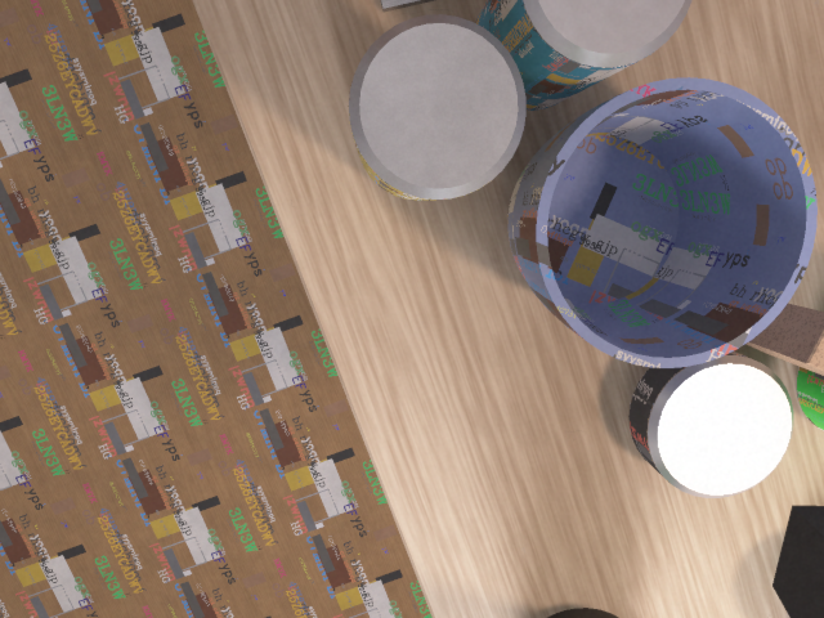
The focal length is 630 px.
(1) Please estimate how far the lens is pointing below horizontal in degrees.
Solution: approx. 80°
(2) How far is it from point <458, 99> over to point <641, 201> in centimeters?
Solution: approx. 17.1 cm
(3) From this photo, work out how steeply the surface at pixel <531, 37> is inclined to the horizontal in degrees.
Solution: approx. 90°
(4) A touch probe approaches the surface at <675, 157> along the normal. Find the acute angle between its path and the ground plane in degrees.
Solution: approx. 9°
